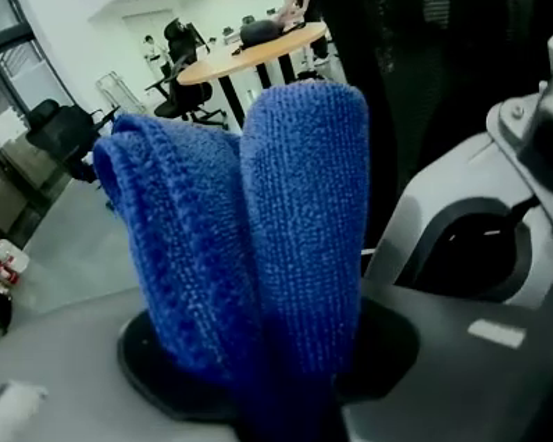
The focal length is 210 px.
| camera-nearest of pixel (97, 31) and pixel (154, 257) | pixel (154, 257) |
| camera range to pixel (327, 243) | 11cm |
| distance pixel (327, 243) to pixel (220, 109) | 267cm |
